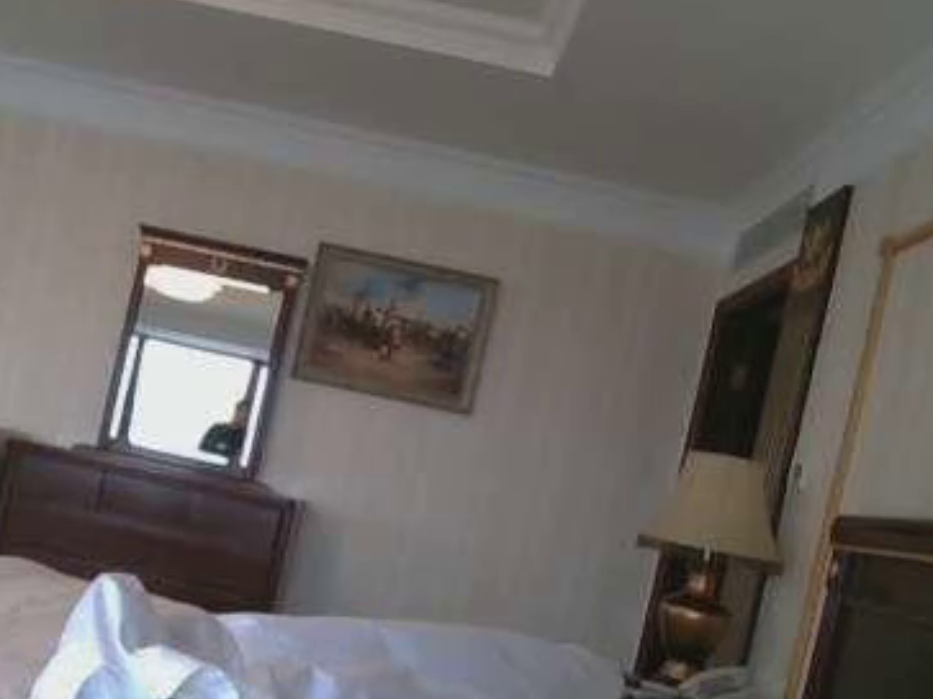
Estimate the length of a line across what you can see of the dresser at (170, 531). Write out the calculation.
True span ≈ 109.0 cm
Endpoints: (3, 492), (283, 558)
Apparent span = √((283 − 3)² + (558 − 492)²) = 288 px
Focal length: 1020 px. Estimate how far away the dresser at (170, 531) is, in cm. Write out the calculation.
Depth = focal length × true span / apparent span = 1020 × 109.0 / 288 = 386.0 cm
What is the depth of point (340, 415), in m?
4.246
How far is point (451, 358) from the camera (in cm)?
423.4
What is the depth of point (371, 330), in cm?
423.6
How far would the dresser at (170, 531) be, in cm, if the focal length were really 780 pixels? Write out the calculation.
Depth = focal length × true span / apparent span = 780 × 109.0 / 288 = 295.2 cm
